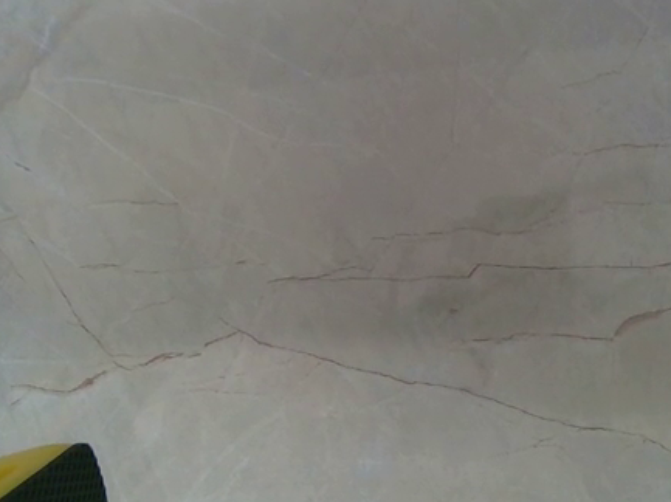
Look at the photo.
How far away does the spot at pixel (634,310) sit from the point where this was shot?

13 centimeters

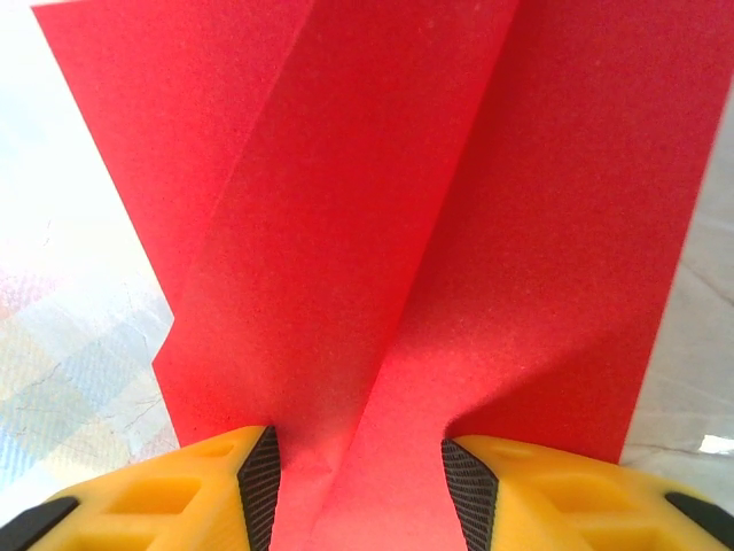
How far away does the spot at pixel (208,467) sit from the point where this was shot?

7 centimeters

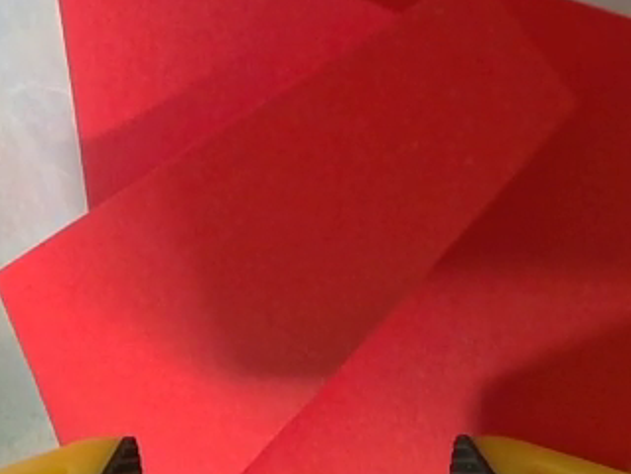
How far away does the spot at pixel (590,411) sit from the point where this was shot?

8 centimeters

